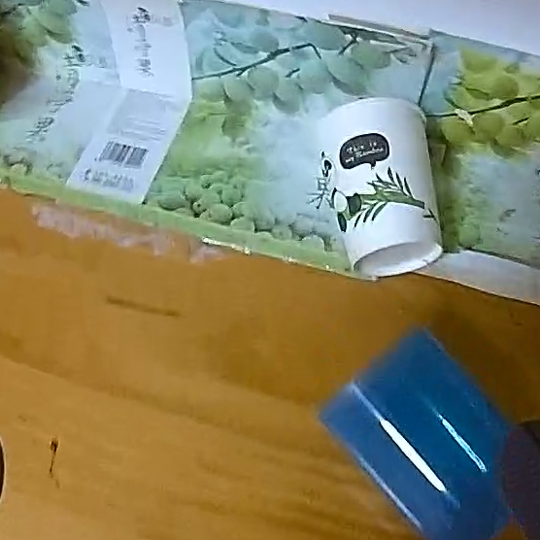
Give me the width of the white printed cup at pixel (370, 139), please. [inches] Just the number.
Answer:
2.2
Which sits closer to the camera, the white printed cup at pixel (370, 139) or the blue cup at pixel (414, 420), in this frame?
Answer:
blue cup
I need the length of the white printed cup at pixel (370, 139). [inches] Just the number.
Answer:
4.1
